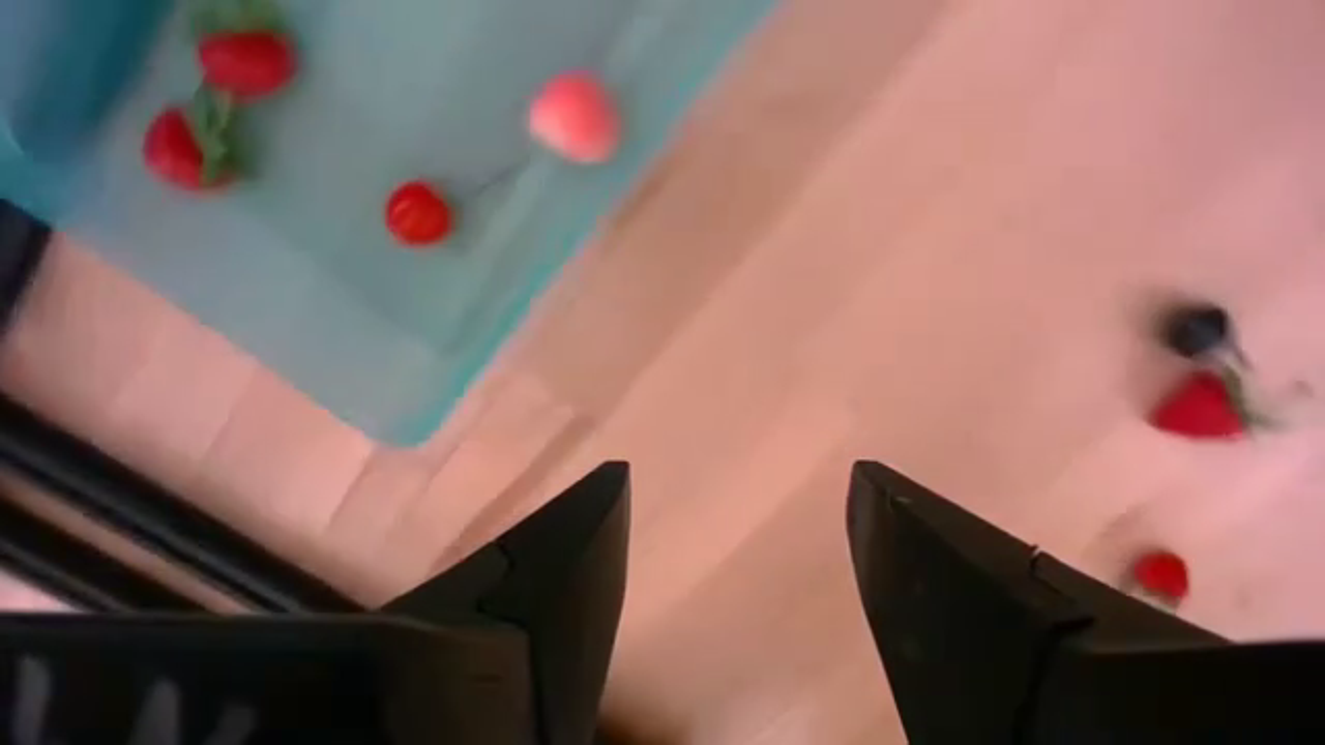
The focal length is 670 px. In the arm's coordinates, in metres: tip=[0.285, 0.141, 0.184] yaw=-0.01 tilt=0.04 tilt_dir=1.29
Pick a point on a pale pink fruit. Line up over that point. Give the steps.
Pale pink fruit: at (572, 112)
Going straight down, the gripper lands at: (688, 290)
Offset right in the picture ≈ -0.046 m
Offset up in the picture ≈ 0.072 m
Picture right, in the arm's axes = (cos(yaw), sin(yaw)) = (cos(-0.01), sin(-0.01)) = (1.000, -0.010)
Picture up, in the arm's axes = (-sin(yaw), cos(yaw)) = (0.010, 1.000)
Move = offset right · picture right + offset up · picture up = -0.046 · (1.000, -0.010) + 0.072 · (0.010, 1.000) = (-0.045, 0.072) m
Target = tip + move = (0.285, 0.141) + (-0.045, 0.072) = (0.240, 0.213) m
Length of the move = √((-0.045)² + 0.072²) = 0.085 m
Lined up to begin with (within 0.02 m)? 0.085 ≥ 0.02, so no
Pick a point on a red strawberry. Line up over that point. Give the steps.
Red strawberry: at (1203, 412)
Going straight down, the gripper lands at: (688, 290)
Offset right in the picture ≈ 0.233 m
Offset up in the picture ≈ -0.054 m
Picture right, in the arm's axes = (cos(yaw), sin(yaw)) = (cos(-0.01), sin(-0.01)) = (1.000, -0.010)
Picture up, in the arm's axes = (-sin(yaw), cos(yaw)) = (0.010, 1.000)
Move = offset right · picture right + offset up · picture up = 0.233 · (1.000, -0.010) + (-0.054) · (0.010, 1.000) = (0.232, -0.056) m
Target = tip + move = (0.285, 0.141) + (0.232, -0.056) = (0.517, 0.085) m
Length of the move = √(0.232² + (-0.056)²) = 0.239 m
Lined up to begin with (within 0.02 m)? 0.239 ≥ 0.02, so no
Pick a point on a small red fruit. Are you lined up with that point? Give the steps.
Small red fruit: at (417, 205)
Going straight down, the gripper lands at: (688, 290)
Offset right in the picture ≈ -0.108 m
Offset up in the picture ≈ 0.037 m
Picture right, in the arm's axes = (cos(yaw), sin(yaw)) = (cos(-0.01), sin(-0.01)) = (1.000, -0.010)
Picture up, in the arm's axes = (-sin(yaw), cos(yaw)) = (0.010, 1.000)
Move = offset right · picture right + offset up · picture up = -0.108 · (1.000, -0.010) + 0.037 · (0.010, 1.000) = (-0.108, 0.038) m
Target = tip + move = (0.285, 0.141) + (-0.108, 0.038) = (0.177, 0.179) m
Length of the move = √((-0.108)² + 0.038²) = 0.114 m
Lined up (within 0.02 m)? 0.114 ≥ 0.02, so no
